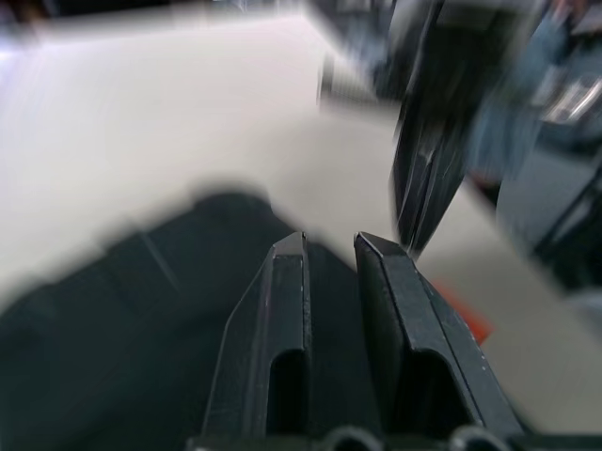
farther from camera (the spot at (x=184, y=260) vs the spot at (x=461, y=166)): the spot at (x=184, y=260)
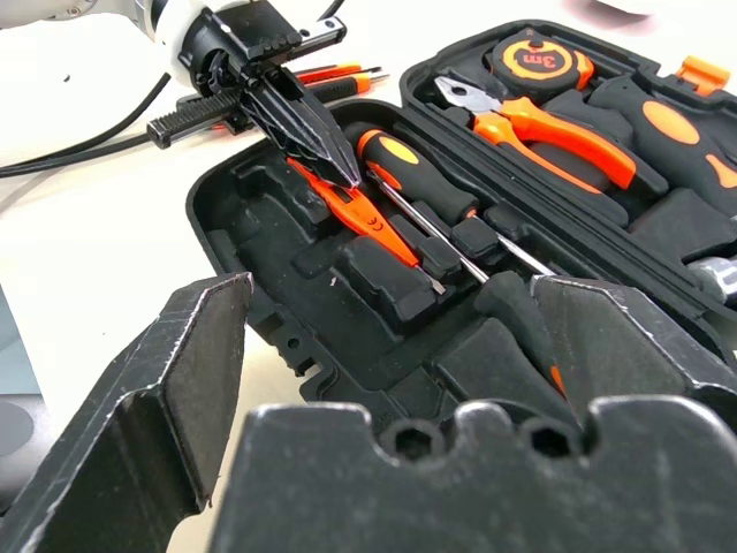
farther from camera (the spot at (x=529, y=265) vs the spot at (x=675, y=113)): the spot at (x=675, y=113)
